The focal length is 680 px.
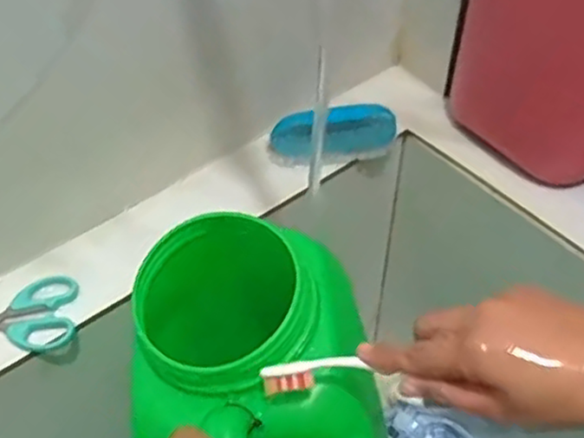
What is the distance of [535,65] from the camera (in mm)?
540

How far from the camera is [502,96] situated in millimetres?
601

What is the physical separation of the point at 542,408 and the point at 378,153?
37.4 centimetres

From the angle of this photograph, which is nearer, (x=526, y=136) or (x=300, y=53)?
(x=526, y=136)

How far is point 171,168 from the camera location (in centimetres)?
66.9

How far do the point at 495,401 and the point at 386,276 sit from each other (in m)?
0.52

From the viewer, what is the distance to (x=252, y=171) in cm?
67.0

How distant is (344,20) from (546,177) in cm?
25.0

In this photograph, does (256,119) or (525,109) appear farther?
(256,119)

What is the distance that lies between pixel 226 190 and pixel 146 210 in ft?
0.25

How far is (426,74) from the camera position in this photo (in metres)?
0.74

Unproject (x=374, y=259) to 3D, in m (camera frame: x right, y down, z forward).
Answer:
(0.103, 0.050, 0.843)

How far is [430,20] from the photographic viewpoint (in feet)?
2.31

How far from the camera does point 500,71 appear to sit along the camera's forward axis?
0.58 metres

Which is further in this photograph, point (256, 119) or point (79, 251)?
point (256, 119)

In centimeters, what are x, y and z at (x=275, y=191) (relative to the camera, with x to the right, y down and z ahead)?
(-1.5, -2.6, 64.8)

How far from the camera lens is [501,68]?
58.1 cm

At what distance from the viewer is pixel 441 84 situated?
2.429ft

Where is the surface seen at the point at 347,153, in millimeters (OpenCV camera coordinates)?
(56, -64, 674)

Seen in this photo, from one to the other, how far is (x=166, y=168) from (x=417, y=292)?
0.37m

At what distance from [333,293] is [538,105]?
242mm
